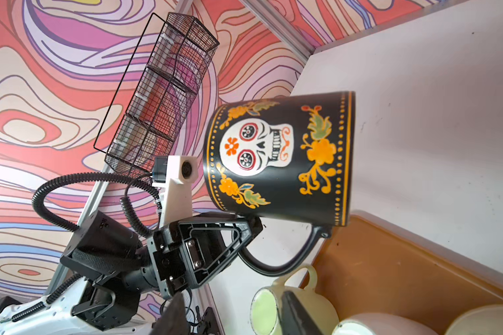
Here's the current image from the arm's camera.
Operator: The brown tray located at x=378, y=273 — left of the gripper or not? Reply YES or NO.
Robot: NO
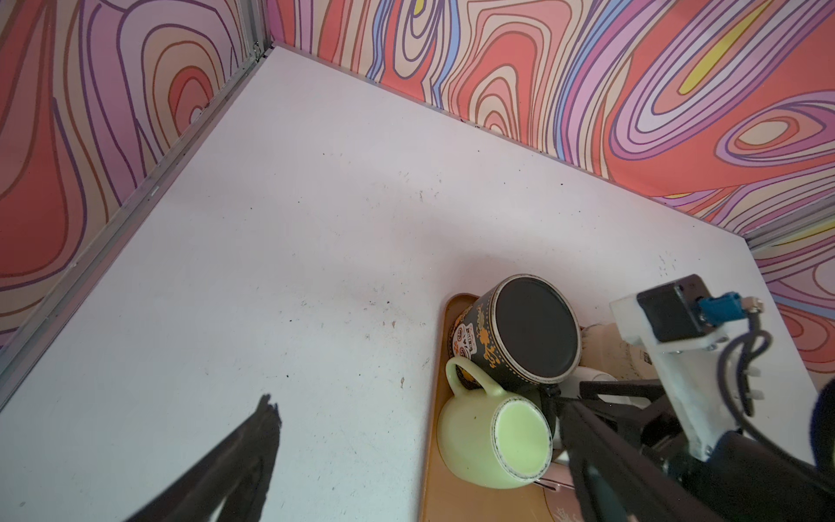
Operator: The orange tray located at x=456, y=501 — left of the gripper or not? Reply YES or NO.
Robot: NO
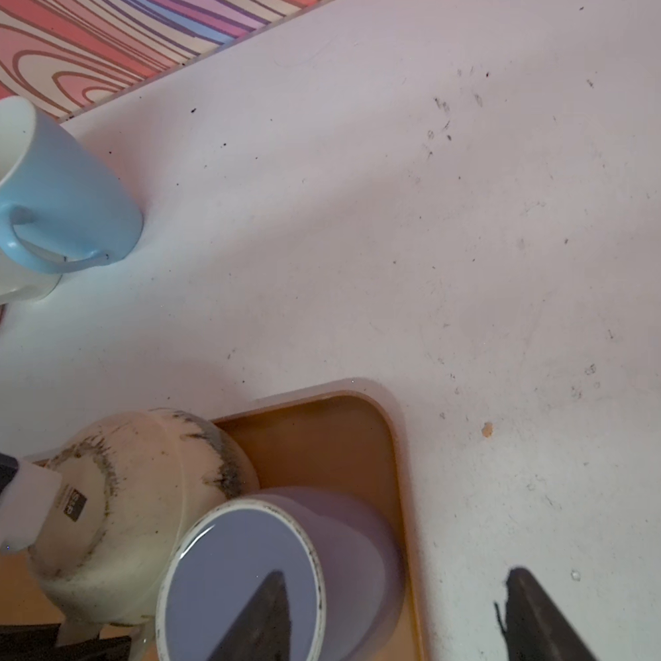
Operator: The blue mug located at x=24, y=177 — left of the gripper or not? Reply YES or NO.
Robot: YES
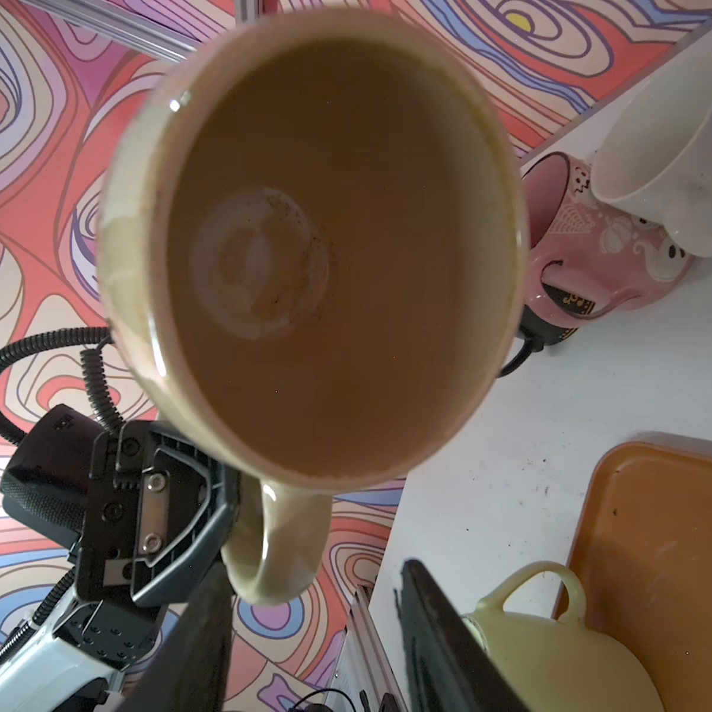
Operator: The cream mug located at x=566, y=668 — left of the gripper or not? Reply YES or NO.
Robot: NO
